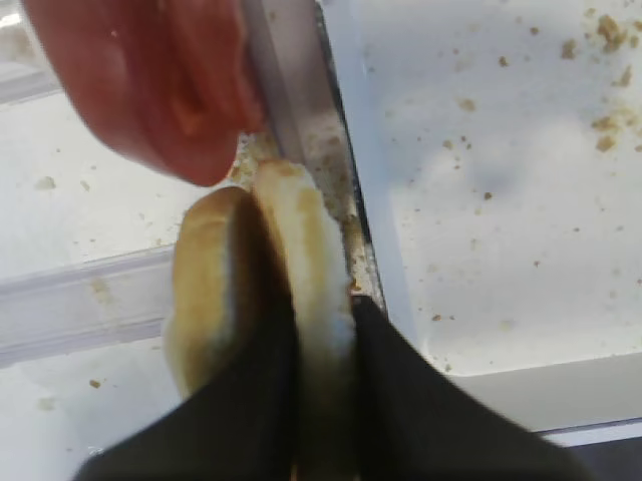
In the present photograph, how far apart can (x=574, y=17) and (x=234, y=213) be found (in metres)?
0.118

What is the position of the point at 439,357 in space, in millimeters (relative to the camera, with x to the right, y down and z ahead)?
(48, 57, 203)

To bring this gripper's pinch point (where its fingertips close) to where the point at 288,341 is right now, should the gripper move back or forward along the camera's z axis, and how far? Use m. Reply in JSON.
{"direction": "back", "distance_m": 0.027}

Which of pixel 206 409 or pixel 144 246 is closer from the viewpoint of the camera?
pixel 206 409

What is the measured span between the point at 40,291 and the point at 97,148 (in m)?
0.070

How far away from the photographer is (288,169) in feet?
0.376

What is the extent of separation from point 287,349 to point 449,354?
5.10 inches

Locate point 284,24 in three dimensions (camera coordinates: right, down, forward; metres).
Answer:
(-0.012, -0.061, 0.156)

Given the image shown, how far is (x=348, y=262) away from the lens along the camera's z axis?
19.0 centimetres

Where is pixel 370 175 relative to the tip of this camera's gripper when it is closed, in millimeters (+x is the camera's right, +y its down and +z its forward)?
(16, -43, 52)

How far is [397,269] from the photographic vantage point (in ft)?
0.616

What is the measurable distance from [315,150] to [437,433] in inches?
4.86

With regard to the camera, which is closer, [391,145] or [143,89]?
[143,89]

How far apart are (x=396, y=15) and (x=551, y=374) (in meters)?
0.151

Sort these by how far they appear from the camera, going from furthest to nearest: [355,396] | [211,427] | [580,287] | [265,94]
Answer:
[580,287] > [265,94] > [355,396] > [211,427]

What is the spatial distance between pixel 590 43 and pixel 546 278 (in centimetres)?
8.3

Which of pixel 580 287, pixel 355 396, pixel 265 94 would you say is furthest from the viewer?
pixel 580 287

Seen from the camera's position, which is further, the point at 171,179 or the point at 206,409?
the point at 171,179

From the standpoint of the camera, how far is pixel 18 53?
16.6cm

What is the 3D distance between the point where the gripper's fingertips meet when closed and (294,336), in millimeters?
25

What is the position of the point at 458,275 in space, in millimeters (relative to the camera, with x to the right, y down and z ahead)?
(52, 22, 187)

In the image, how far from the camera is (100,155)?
0.179 metres

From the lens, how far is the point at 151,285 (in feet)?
0.654

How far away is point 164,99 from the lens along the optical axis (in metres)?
0.106

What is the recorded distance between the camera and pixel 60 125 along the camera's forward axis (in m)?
0.175

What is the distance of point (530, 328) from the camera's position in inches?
7.67

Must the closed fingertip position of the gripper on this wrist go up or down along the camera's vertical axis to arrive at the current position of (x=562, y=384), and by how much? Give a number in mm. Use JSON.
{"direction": "down", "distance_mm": 38}
